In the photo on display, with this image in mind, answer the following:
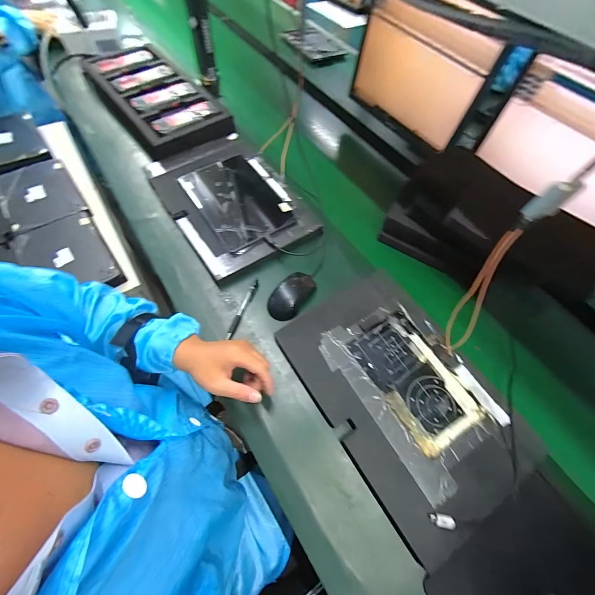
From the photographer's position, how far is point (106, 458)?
0.238 m

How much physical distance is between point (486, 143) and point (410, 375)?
503mm

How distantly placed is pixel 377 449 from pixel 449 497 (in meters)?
0.109

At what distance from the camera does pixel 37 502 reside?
0.196 meters

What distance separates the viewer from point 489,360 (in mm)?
521

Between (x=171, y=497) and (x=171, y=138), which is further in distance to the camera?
(x=171, y=138)

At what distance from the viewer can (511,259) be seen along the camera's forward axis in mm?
620

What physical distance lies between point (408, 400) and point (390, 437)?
6.5cm

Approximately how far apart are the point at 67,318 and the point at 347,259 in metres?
0.482

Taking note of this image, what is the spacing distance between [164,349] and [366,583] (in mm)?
415

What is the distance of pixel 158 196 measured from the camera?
638 mm

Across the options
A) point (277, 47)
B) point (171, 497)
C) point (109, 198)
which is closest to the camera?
point (171, 497)

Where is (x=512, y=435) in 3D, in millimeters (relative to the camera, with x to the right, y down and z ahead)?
(334, 214, 438)

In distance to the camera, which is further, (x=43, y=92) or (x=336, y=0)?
(x=336, y=0)

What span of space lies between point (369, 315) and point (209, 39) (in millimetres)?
743

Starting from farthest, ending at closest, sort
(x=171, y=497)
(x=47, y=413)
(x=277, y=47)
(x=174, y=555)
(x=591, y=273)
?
(x=277, y=47), (x=591, y=273), (x=171, y=497), (x=174, y=555), (x=47, y=413)

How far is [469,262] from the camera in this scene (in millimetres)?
578

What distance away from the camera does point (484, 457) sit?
16.48 inches

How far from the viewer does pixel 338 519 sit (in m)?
0.405

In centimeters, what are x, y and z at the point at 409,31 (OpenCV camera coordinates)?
(24.7, -58.6, 62.1)

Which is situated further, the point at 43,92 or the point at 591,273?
the point at 43,92

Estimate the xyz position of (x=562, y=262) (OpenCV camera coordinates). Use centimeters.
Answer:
(52.9, -6.9, 56.3)

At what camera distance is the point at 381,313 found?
0.524 metres
